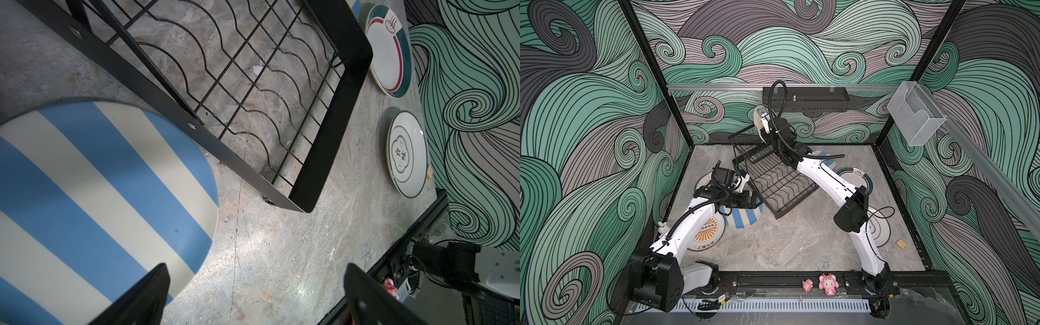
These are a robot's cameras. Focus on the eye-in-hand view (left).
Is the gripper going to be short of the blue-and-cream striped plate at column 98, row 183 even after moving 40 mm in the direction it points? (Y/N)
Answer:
Y
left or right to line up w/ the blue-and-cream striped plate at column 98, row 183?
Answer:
Left, I think.
